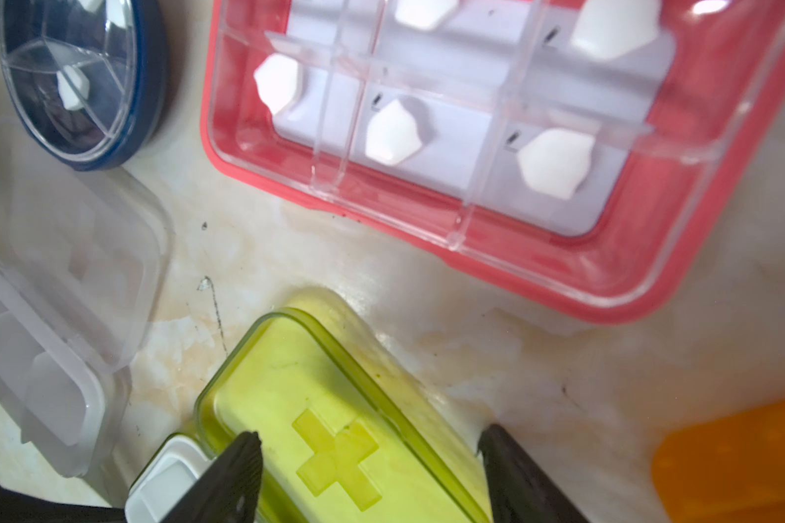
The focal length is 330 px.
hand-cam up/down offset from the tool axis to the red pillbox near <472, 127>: Up 8 centimeters
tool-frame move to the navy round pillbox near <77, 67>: Left 11 centimeters, up 9 centimeters, forward 7 centimeters
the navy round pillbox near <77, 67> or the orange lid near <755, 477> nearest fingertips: The orange lid
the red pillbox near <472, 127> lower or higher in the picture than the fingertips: Higher
